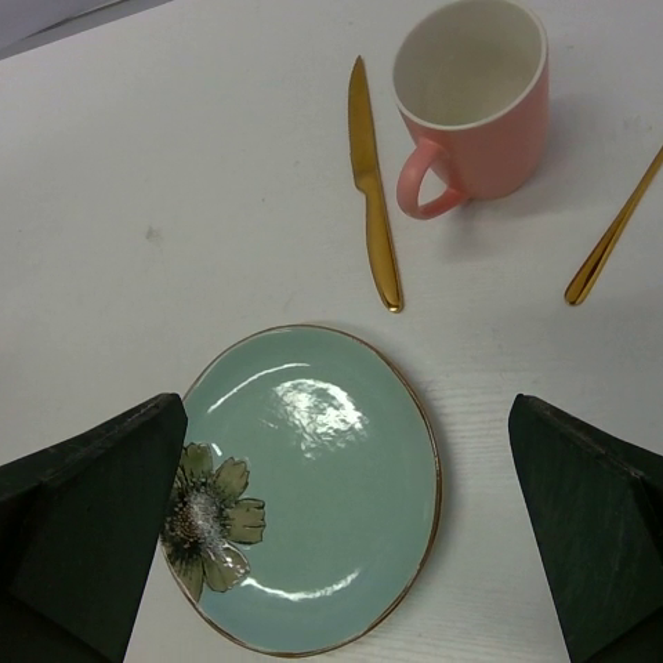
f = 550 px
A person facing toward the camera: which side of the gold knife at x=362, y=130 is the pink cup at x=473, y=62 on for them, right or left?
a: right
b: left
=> b: left
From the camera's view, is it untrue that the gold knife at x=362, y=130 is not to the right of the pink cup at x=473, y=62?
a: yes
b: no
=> b: no
